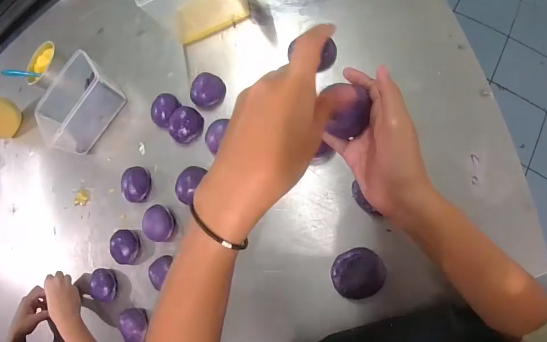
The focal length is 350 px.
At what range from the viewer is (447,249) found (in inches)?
10.21

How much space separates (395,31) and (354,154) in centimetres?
30.8

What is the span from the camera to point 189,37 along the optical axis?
0.636 m

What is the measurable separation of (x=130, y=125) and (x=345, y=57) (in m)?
0.409

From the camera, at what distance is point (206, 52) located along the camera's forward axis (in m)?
0.618

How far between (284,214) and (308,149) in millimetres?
285

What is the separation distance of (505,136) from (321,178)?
280mm

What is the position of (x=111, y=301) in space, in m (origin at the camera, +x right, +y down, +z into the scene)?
(-0.299, 0.221, 0.551)

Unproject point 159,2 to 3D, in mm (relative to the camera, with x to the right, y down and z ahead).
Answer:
(-266, -367, 686)

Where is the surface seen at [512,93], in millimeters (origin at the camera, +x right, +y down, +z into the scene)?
(1054, -376, 1293)

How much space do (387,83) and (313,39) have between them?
77 mm

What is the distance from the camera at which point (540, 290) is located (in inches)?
10.10

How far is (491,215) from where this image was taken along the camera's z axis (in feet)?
1.366

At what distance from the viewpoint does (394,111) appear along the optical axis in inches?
10.53

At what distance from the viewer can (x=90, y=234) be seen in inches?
23.91

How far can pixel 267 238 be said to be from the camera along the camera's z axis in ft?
1.718

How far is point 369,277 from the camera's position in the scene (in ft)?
1.393
